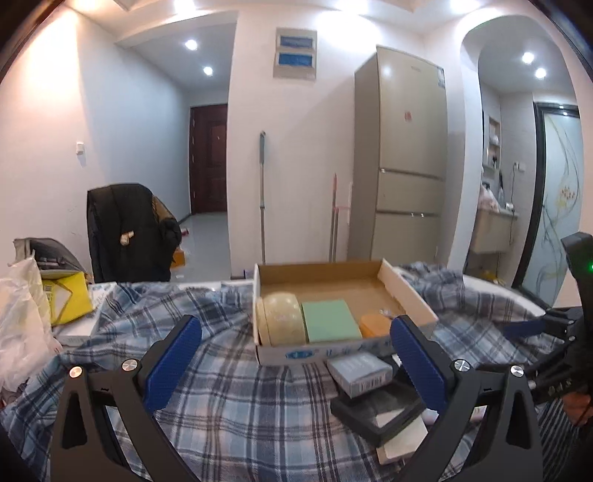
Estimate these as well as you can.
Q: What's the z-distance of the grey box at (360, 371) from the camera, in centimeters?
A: 18.7 centimetres.
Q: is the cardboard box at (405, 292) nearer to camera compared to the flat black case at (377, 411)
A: Nope.
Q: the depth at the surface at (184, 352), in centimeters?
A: 8.4 centimetres.
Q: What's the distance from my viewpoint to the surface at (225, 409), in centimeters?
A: 17.8 centimetres.
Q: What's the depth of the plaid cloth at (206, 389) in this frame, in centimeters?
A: 19.8 centimetres.
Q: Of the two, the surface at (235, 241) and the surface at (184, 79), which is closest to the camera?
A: The surface at (235, 241).
